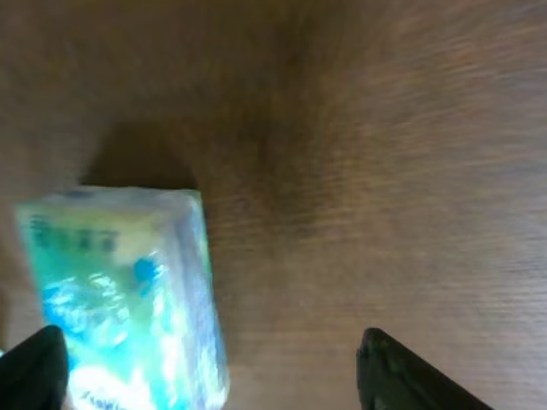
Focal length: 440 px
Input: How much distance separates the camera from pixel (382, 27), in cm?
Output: 10.5 centimetres
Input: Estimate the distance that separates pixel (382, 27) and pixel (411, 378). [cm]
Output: 7.6 centimetres
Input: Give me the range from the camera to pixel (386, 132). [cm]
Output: 11.3 centimetres
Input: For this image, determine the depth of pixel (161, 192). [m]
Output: 0.127 metres
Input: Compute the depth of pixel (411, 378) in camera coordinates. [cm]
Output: 7.6 centimetres
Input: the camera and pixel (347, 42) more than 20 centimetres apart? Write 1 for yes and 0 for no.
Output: 0
